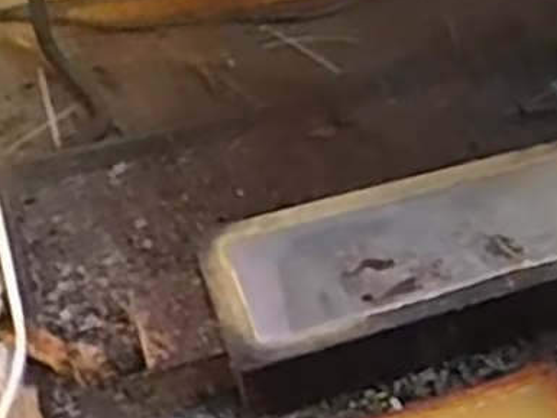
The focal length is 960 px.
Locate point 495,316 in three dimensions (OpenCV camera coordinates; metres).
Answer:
(0.173, 0.085, 0.746)

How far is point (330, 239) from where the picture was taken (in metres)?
0.764

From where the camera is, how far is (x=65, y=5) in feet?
3.744

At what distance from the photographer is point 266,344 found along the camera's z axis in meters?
0.704

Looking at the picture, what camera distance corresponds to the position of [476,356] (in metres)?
0.771

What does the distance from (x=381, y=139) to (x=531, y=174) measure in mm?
183

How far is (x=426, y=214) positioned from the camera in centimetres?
77.3

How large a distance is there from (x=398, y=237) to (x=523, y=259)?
0.330 feet

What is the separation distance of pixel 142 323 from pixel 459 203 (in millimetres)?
267

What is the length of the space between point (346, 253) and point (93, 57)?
1.541 feet

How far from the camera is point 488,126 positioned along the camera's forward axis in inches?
37.34

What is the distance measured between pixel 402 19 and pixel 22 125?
43.3 centimetres

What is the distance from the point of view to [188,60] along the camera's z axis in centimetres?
110.9

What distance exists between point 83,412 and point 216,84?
437mm

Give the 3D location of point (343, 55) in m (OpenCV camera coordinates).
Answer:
(0.076, -0.171, 1.093)

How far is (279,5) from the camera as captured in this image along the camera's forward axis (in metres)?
1.190

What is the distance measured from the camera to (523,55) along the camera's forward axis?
1.030 metres

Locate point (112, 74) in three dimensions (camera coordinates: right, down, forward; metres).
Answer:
(-0.173, -0.142, 1.087)
